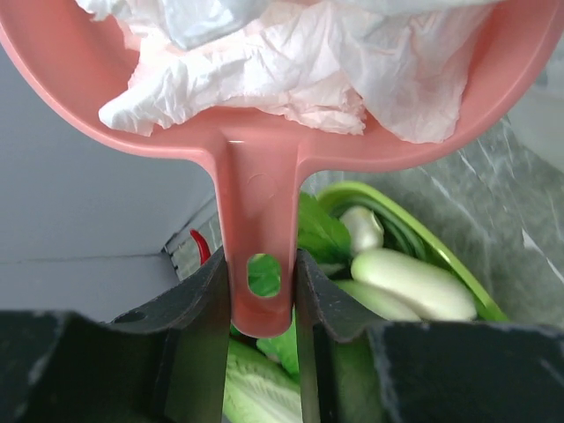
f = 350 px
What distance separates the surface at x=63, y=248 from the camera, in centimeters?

54.2 centimeters

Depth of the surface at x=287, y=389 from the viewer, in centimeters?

36.5 centimeters

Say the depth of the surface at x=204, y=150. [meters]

0.102 meters

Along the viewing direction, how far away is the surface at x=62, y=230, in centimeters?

50.7 centimeters

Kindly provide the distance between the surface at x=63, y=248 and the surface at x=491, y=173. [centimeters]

61.4 centimeters

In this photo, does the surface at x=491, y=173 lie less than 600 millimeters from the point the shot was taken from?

yes

